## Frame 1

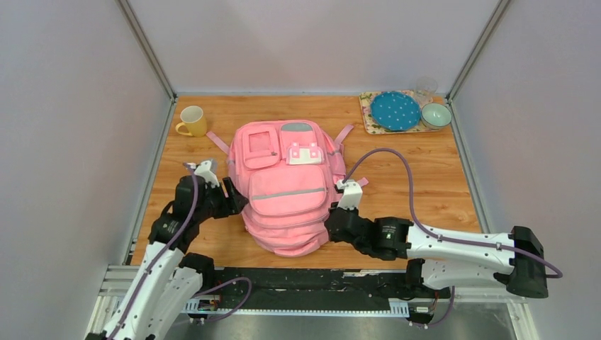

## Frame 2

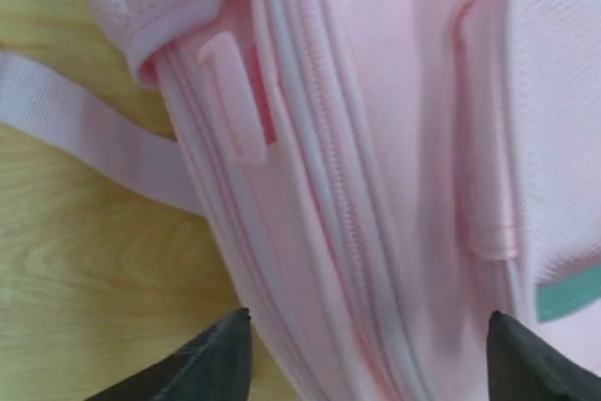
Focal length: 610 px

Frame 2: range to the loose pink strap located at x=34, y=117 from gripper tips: 16.3 centimeters
